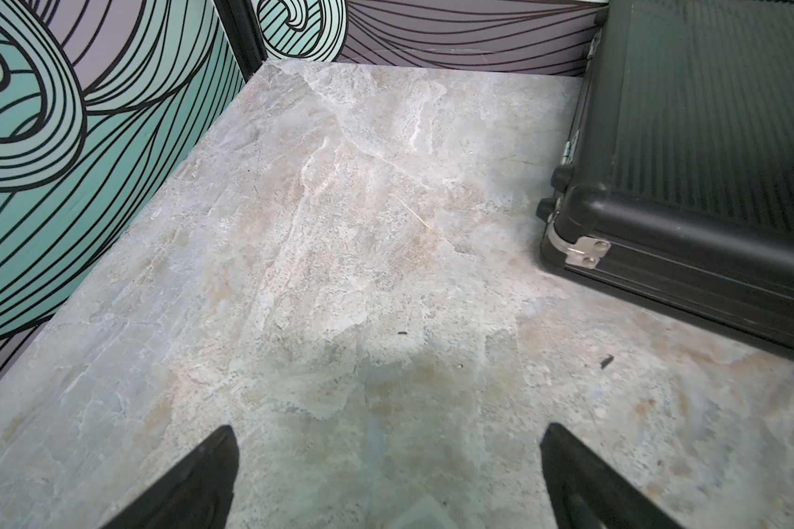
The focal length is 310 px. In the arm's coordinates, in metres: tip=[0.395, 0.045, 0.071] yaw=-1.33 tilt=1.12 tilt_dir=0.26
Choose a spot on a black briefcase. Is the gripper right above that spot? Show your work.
Black briefcase: at (719, 142)
Going straight down, the gripper lands at: (396, 460)
Gap right in the image ≈ 0.183 m
Gap up in the image ≈ 0.132 m
Image right, in the arm's axes = (cos(yaw), sin(yaw)) = (cos(-1.33), sin(-1.33)) = (0.238, -0.971)
Image up, in the arm's axes = (-sin(yaw), cos(yaw)) = (0.971, 0.238)
Move = gap right * image right + gap up * image up = 0.183 * (0.238, -0.971) + 0.132 * (0.971, 0.238) = (0.172, -0.146) m
Target = tip + move = (0.395, 0.045) + (0.172, -0.146) = (0.567, -0.101) m
Length of the move = sqrt(0.172^2 + (-0.146)^2) = 0.226 m
Lined up (within 0.02 m)? 0.226 >= 0.02, so no
